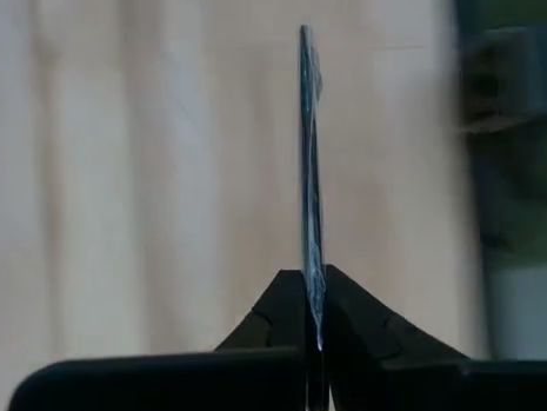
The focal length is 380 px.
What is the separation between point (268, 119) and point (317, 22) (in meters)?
0.060

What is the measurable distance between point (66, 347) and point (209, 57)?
16.8cm

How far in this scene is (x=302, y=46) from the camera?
0.676 feet

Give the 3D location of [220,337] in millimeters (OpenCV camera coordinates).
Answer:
(-28, 69, 198)

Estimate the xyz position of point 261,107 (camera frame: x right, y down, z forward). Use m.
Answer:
(-0.006, -0.052, 0.204)

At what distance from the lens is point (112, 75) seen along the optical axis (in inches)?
7.89

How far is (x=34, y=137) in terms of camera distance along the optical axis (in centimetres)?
19.6

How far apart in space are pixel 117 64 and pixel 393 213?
16.7cm

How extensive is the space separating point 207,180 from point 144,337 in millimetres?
87

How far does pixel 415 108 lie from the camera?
20.9 cm

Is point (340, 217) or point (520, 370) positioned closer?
point (520, 370)

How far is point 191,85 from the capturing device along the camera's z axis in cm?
20.3

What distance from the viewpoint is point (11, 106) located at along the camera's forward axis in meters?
0.197

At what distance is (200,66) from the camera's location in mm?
203

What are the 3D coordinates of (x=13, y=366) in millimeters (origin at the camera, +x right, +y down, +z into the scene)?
(-132, 82, 190)

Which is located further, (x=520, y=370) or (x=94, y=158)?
(x=94, y=158)

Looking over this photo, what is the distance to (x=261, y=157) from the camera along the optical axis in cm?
20.3

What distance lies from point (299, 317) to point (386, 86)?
17.1 cm

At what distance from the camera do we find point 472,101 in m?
0.200

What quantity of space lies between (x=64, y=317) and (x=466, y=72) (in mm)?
249

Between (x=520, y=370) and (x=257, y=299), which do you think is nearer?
(x=520, y=370)
